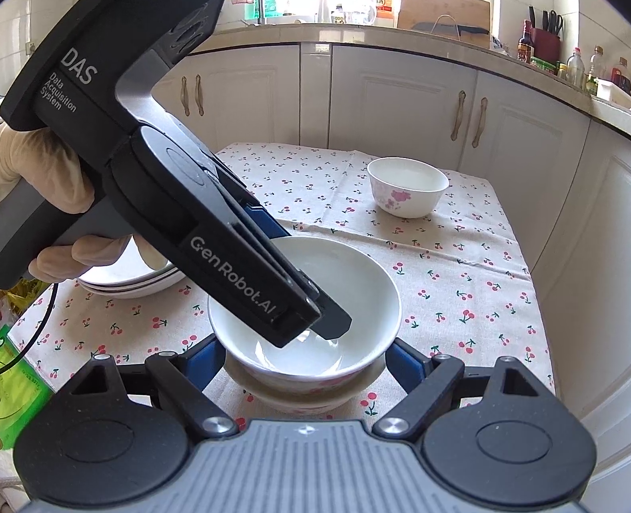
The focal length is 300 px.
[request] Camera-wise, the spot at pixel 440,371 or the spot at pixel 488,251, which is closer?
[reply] That would be the spot at pixel 440,371.
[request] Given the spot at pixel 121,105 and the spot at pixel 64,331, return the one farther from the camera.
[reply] The spot at pixel 64,331 is the more distant one.
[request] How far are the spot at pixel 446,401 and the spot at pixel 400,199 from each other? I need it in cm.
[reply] 30.9 cm
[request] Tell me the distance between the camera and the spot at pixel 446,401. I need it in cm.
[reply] It's roughly 7.1 cm from the lens.
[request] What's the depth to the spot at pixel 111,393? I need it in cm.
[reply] 5.8 cm or so.
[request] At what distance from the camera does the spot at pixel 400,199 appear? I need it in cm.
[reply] About 35.1 cm.
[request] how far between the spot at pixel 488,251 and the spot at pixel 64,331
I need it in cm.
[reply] 50.4 cm
